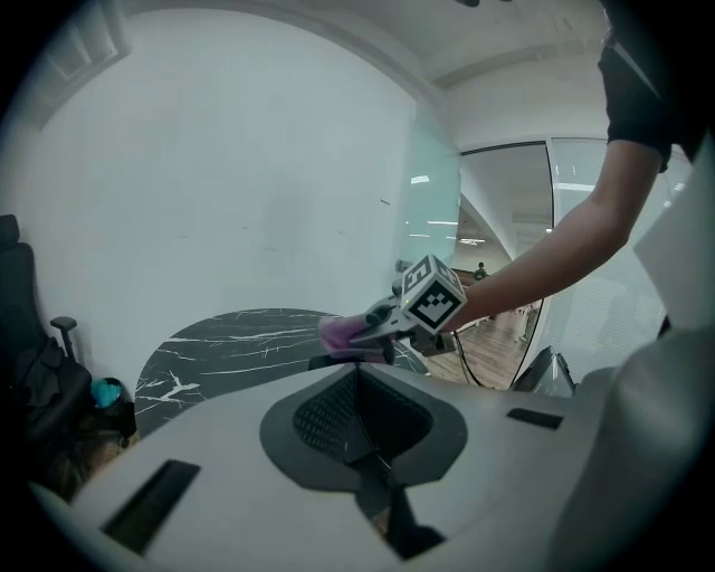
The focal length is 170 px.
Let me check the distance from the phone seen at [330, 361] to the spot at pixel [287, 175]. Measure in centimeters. 81.2
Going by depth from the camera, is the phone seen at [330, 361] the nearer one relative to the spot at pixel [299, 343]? yes
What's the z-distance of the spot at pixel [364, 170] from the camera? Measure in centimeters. 88.9
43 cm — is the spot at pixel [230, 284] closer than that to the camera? no
